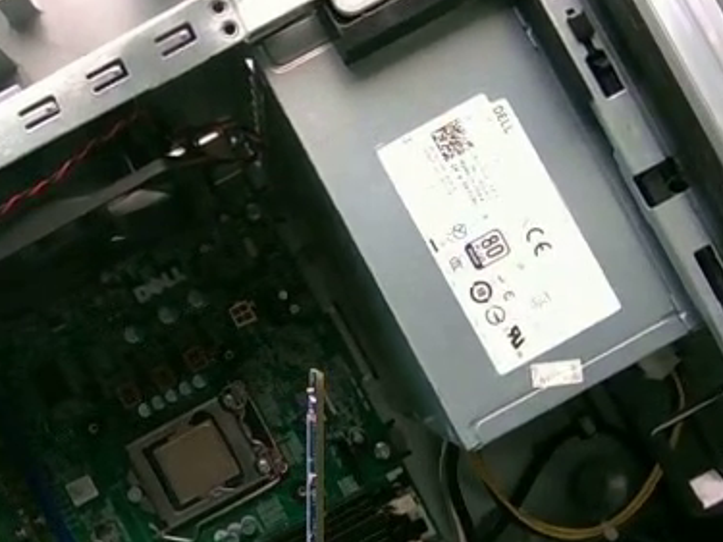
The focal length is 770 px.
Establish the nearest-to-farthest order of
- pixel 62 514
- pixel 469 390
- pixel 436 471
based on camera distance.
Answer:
pixel 469 390
pixel 62 514
pixel 436 471

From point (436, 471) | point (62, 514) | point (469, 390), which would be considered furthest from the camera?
point (436, 471)

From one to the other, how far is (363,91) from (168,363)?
182 mm

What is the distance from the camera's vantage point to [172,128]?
279 mm

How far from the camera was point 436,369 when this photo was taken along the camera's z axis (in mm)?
233

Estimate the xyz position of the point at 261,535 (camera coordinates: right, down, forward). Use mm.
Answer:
(-48, 128, 357)

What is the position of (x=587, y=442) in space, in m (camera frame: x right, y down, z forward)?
(0.112, 0.086, 0.390)

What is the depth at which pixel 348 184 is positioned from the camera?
0.771 feet

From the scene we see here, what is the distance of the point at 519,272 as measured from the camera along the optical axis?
238 millimetres

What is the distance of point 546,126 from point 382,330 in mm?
92

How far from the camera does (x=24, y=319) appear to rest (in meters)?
0.355

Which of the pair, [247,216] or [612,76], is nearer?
[612,76]

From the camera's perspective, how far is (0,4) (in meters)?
0.358

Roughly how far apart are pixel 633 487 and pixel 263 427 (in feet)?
0.615

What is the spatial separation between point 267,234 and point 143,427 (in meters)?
0.111

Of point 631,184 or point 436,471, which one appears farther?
point 436,471

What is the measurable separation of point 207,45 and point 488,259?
0.104 metres

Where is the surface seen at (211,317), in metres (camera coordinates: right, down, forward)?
(-0.073, 0.022, 0.365)

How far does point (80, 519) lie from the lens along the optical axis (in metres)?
0.348

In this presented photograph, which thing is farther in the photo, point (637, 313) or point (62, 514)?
point (62, 514)

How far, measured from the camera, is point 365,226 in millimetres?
234

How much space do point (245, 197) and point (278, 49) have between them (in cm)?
14.4

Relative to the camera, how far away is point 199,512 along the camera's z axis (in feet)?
1.152
